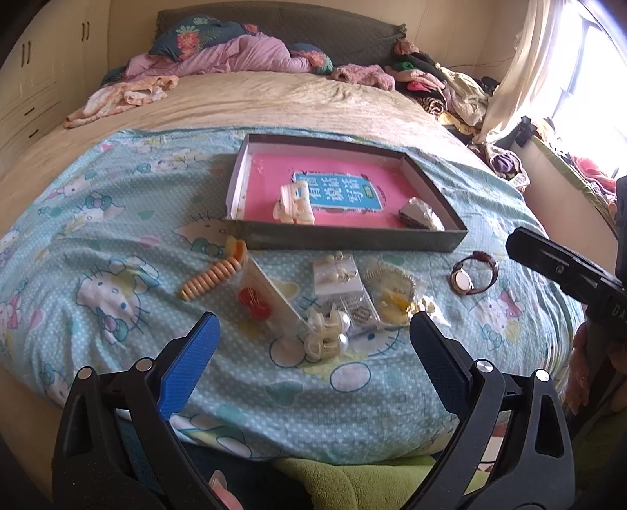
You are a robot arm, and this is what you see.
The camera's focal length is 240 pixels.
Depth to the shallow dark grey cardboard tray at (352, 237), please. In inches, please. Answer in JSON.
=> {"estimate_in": 10}
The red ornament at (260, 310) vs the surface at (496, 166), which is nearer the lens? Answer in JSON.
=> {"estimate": "red ornament at (260, 310)"}
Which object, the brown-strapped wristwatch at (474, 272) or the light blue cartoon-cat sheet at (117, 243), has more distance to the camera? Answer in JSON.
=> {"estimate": "brown-strapped wristwatch"}
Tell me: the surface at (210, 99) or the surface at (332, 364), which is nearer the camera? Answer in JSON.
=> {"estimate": "surface at (332, 364)"}
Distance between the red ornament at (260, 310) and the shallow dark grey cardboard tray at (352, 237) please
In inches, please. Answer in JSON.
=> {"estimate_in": 5}
